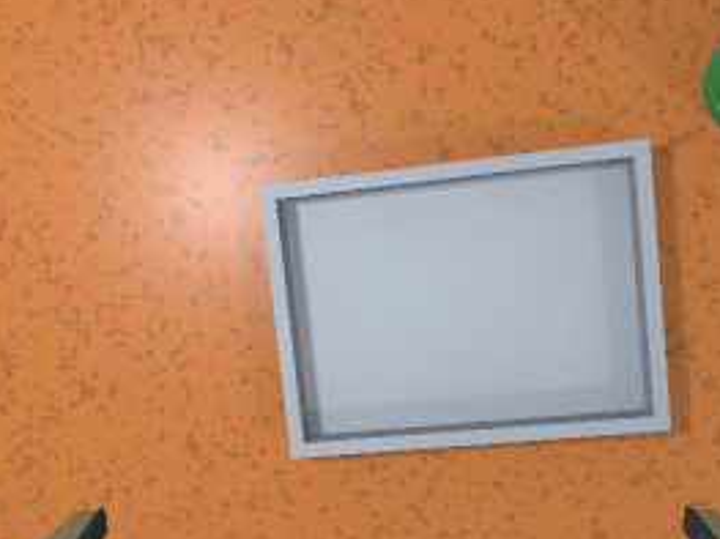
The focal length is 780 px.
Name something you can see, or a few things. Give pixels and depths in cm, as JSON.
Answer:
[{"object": "tray", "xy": [469, 302], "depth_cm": 41.1}]

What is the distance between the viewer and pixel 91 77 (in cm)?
43.7

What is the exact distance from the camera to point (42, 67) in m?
0.44

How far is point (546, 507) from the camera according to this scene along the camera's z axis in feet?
1.35

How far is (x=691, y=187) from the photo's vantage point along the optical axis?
1.308ft

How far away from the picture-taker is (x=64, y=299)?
1.450ft

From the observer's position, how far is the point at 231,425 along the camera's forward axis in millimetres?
432

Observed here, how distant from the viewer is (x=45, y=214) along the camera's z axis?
44.2 centimetres

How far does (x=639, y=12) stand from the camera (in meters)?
0.40
